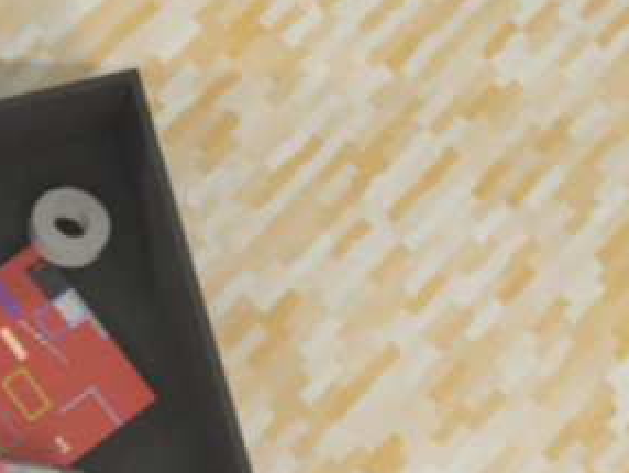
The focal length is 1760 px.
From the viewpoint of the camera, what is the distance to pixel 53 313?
4.933 ft

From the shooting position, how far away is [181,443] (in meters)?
1.520

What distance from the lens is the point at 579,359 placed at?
1.610 metres

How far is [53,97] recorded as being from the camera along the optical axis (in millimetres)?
1389

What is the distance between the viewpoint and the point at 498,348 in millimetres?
1597

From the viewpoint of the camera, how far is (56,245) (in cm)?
149.3

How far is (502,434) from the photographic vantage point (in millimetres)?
1581

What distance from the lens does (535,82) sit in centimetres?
165.7
